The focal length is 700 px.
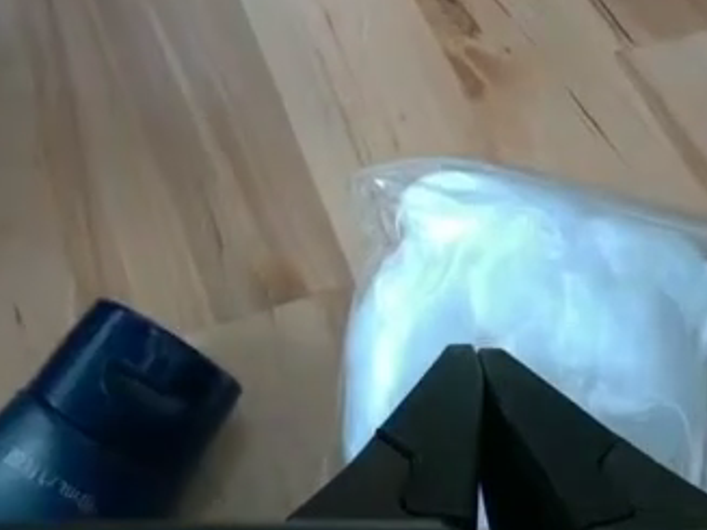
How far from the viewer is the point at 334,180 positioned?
0.522 ft

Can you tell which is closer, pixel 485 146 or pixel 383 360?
pixel 383 360

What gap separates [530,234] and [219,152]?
2.83 inches

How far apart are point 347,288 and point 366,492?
0.279ft

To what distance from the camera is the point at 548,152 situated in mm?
166

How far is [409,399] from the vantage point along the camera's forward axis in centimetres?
8.4

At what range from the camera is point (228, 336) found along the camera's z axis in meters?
0.141

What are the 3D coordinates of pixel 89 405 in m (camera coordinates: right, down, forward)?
(-0.040, 0.021, 0.110)

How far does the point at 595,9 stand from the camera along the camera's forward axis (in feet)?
0.626

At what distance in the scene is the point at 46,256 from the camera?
0.483 ft

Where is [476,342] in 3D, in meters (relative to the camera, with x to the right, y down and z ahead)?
(0.024, 0.015, 0.132)

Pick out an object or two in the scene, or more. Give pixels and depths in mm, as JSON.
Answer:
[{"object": "dark blue tube", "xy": [42, 470], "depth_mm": 105}]

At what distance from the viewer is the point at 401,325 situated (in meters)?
0.135

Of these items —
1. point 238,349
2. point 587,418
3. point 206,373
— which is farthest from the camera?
point 238,349

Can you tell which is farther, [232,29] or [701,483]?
[232,29]

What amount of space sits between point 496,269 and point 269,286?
46 millimetres

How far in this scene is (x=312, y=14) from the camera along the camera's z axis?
0.184 meters

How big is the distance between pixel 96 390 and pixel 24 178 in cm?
6.7
